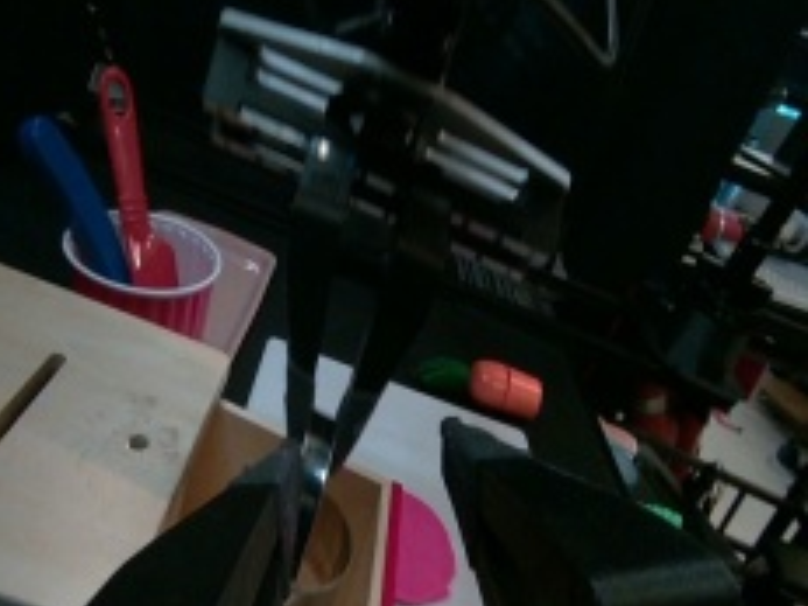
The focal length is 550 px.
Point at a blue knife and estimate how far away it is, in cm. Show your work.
Position in the image: (96, 239)
Endpoints: (67, 207), (97, 190)
Apparent size = √((97 − 67)² + (207 − 190)²) = 34 px
Actual size ≈ 1.9 cm
Depth = focal length × actual size ÷ apparent size = 550 × 1.9 ÷ 34 = 30.7 cm
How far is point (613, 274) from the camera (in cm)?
85.7
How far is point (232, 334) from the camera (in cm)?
48.6
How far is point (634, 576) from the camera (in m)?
0.074
